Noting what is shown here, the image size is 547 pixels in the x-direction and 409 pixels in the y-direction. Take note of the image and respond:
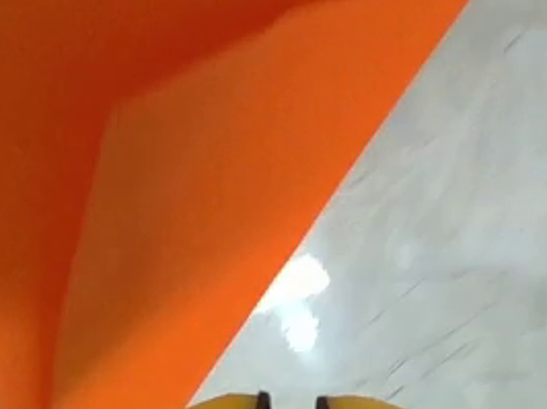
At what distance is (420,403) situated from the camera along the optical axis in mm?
166

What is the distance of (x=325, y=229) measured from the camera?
0.145 m

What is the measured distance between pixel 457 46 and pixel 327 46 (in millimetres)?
28

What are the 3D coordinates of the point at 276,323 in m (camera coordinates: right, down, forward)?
(0.001, 0.021, 0.145)

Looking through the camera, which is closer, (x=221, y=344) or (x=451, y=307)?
(x=221, y=344)

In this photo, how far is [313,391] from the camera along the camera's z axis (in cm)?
15.3

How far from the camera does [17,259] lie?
0.398ft

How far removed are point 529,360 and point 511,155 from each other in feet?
0.157

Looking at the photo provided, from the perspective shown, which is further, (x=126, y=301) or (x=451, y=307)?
(x=451, y=307)

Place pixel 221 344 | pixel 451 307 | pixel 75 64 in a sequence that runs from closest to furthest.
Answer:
pixel 75 64 → pixel 221 344 → pixel 451 307

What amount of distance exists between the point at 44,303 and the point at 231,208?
0.108 feet

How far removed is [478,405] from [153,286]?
0.265 ft

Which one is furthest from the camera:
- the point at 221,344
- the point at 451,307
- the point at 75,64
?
the point at 451,307

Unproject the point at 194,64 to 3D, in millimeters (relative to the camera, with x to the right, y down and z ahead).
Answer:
(-12, -22, 125)

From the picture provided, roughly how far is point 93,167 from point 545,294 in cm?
10.3

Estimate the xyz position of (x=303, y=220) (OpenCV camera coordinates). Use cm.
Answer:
(0.5, 0.3, 14.2)

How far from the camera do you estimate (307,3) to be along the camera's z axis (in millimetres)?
130

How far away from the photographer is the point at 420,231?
0.507 ft

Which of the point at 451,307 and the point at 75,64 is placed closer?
the point at 75,64

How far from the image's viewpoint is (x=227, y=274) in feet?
0.452

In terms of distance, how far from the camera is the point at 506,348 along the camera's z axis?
17.4cm

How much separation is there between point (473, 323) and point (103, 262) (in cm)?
8.0

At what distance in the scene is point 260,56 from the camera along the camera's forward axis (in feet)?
0.425
